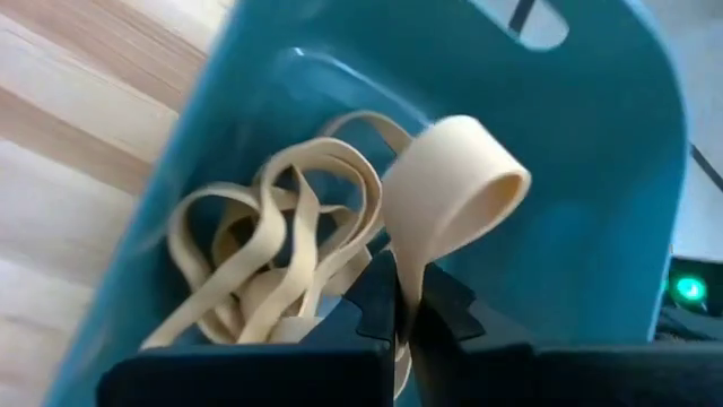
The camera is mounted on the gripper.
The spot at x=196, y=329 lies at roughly 17.2 cm from the camera.
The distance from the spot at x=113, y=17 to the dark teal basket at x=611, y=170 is 24.6 cm.
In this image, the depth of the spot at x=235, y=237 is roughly 17.4 cm.
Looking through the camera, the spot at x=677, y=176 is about 16.0 cm away.
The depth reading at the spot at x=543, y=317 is 18.3 cm.
